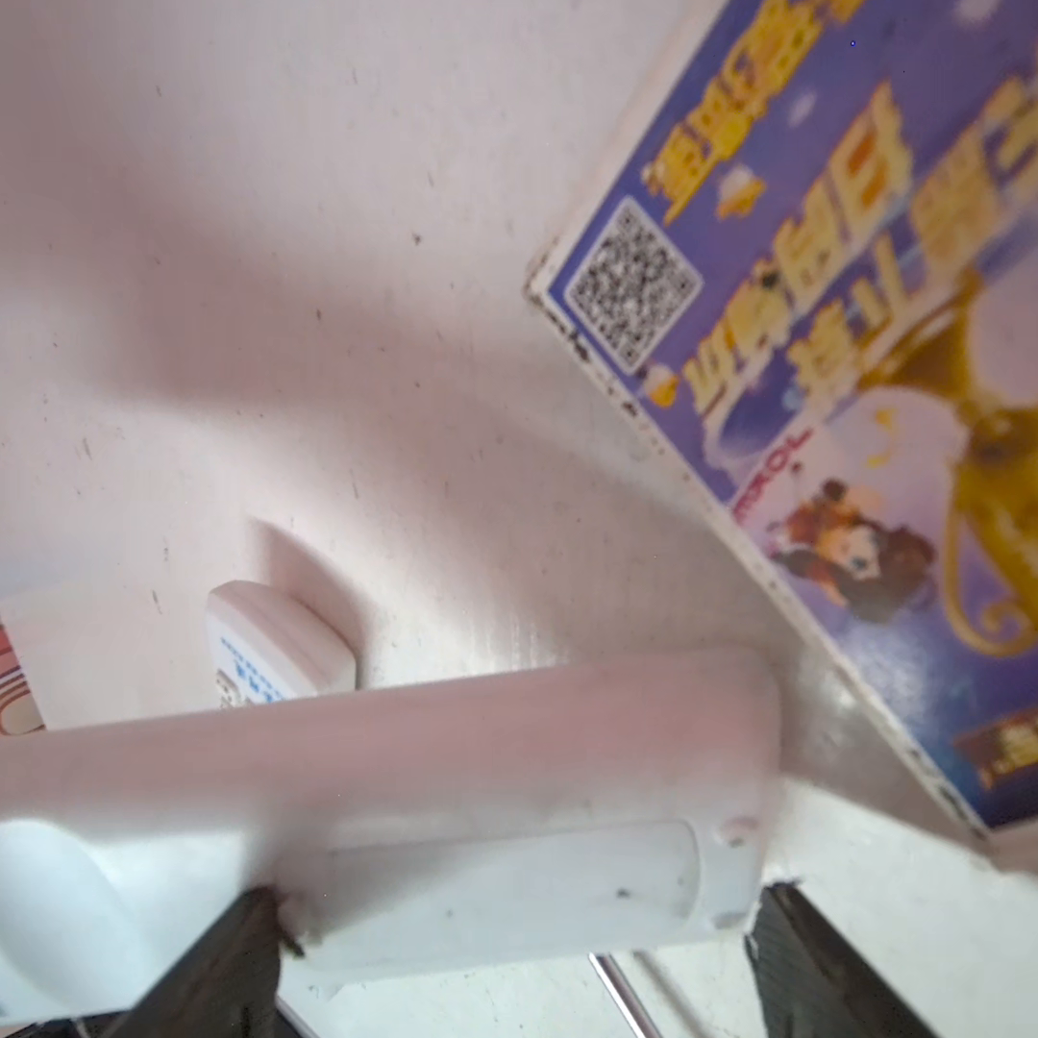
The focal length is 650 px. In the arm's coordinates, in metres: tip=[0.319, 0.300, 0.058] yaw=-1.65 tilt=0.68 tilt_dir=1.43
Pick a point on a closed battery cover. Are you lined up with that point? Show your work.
Closed battery cover: pixel (508, 868)
Where the gripper would land if lowered straight down: (510, 923)
Offset right in the image ≈ -0.001 m
Offset up in the image ≈ 0.009 m
Image right, in the arm's axes = (cos(yaw), sin(yaw)) = (cos(-1.65), sin(-1.65)) = (-0.079, -0.997)
Image up, in the arm's axes = (-sin(yaw), cos(yaw)) = (0.997, -0.079)
Move = offset right × image right + offset up × image up = -0.001 × (-0.079, -0.997) + 0.009 × (0.997, -0.079) = (0.009, 0.000) m
Goal = tip + move = (0.319, 0.300) + (0.009, 0.000) = (0.328, 0.300) m
Length of the move = √(0.009² + 0.000²) = 0.009 m
Lined up (within 0.02 m)? 0.009 < 0.02, so yes
